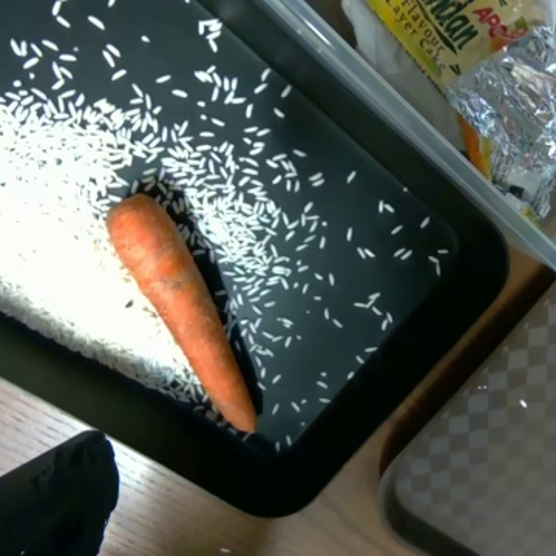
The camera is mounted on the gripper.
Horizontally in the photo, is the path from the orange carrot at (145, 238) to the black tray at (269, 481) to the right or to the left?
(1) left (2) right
(2) right
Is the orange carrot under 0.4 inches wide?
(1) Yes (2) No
(2) No
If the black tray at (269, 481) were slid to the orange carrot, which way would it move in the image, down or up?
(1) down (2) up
(2) up
